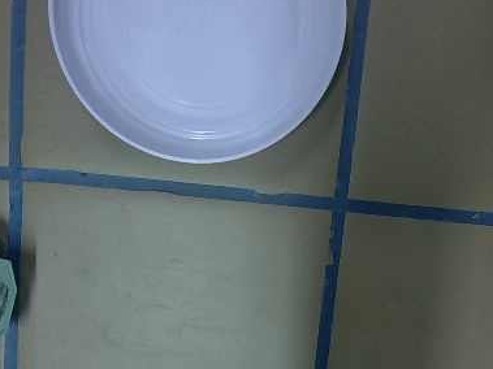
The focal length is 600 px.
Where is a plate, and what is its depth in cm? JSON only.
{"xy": [199, 40], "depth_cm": 42.8}
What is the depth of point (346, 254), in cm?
45.9
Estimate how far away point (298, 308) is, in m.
0.466
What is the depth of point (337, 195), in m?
0.451
